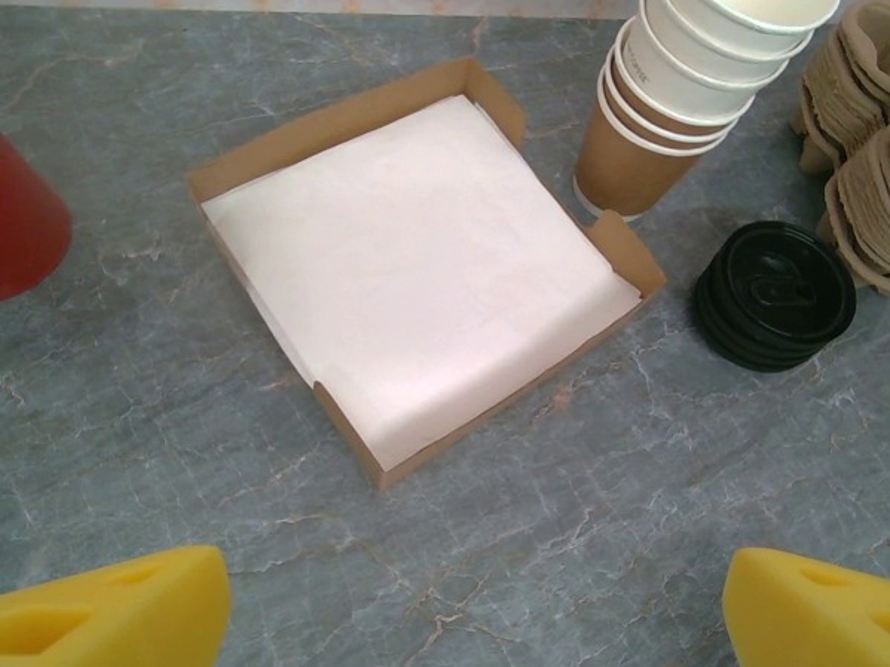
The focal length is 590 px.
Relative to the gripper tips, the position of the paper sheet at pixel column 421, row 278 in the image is higher.
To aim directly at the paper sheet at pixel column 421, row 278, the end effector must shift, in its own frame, down.
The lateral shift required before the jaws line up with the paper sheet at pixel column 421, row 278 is 0.034 m to the left.
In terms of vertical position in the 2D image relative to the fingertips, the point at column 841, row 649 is further down.
